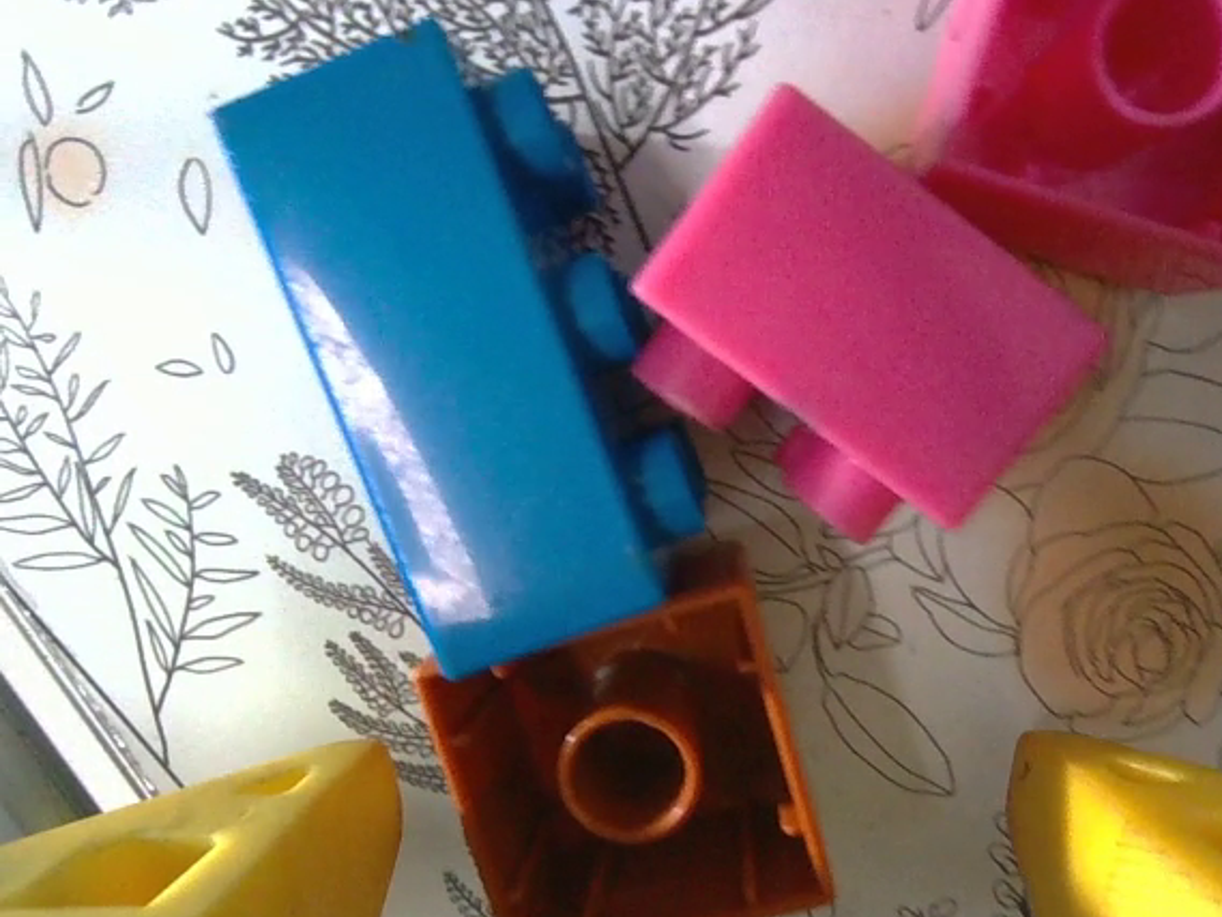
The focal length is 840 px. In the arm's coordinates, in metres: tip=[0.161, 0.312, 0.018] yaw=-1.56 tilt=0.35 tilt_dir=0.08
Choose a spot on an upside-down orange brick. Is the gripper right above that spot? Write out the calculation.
Upside-down orange brick: pixel (634, 793)
Spot straight below the gripper: (704, 778)
Offset right in the picture: about -0.008 m
Offset up in the picture: about -0.001 m
Picture right, in the arm's axes = (cos(yaw), sin(yaw)) = (cos(-1.56), sin(-1.56)) = (0.011, -1.000)
Picture up, in the arm's axes = (-sin(yaw), cos(yaw)) = (1.000, 0.011)
Move = offset right * picture right + offset up * picture up = -0.008 * (0.011, -1.000) + (-0.001) * (1.000, 0.011) = (-0.001, 0.008) m
Goal = tip + move = (0.161, 0.312) + (-0.001, 0.008) = (0.160, 0.320) m
Length of the move = sqrt((-0.001)^2 + 0.008^2) = 0.008 m
Lined up (within 0.02 m)? 0.008 < 0.02, so yes
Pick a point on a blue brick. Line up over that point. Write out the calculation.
Blue brick: pixel (454, 355)
Spot straight below the gripper: (704, 778)
Offset right in the picture: about -0.019 m
Offset up in the picture: about 0.045 m
Picture right, in the arm's axes = (cos(yaw), sin(yaw)) = (cos(-1.56), sin(-1.56)) = (0.011, -1.000)
Picture up, in the arm's axes = (-sin(yaw), cos(yaw)) = (1.000, 0.011)
Move = offset right * picture right + offset up * picture up = -0.019 * (0.011, -1.000) + 0.045 * (1.000, 0.011) = (0.045, 0.019) m
Goal = tip + move = (0.161, 0.312) + (0.045, 0.019) = (0.206, 0.331) m
Length of the move = sqrt(0.045^2 + 0.019^2) = 0.049 m
Lined up before the move (within 0.02 m)? 0.049 >= 0.02, so no
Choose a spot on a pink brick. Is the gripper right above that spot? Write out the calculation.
Pink brick: pixel (870, 331)
Spot straight below the gripper: (704, 778)
Offset right in the picture: about 0.014 m
Offset up in the picture: about 0.047 m
Picture right, in the arm's axes = (cos(yaw), sin(yaw)) = (cos(-1.56), sin(-1.56)) = (0.011, -1.000)
Picture up, in the arm's axes = (-sin(yaw), cos(yaw)) = (1.000, 0.011)
Move = offset right * picture right + offset up * picture up = 0.014 * (0.011, -1.000) + 0.047 * (1.000, 0.011) = (0.047, -0.013) m
Goal = tip + move = (0.161, 0.312) + (0.047, -0.013) = (0.208, 0.299) m
Length of the move = sqrt(0.047^2 + (-0.013)^2) = 0.049 m
Lined up (within 0.02 m)? 0.049 >= 0.02, so no
